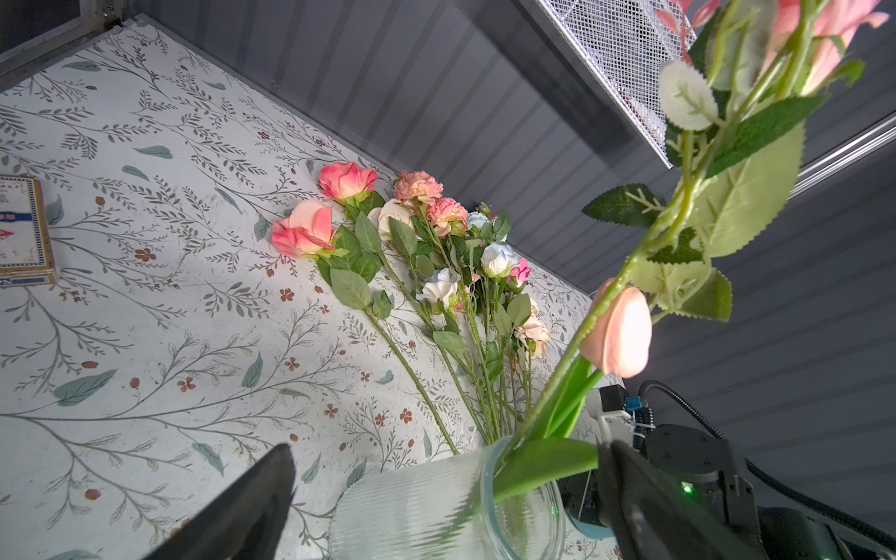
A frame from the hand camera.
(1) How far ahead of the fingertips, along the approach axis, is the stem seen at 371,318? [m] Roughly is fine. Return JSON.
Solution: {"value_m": 0.29}
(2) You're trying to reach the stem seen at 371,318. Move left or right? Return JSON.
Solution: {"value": "left"}
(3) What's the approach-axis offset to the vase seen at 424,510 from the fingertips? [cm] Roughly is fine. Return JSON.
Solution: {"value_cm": 7}
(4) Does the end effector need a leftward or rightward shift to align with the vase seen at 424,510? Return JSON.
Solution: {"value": "left"}
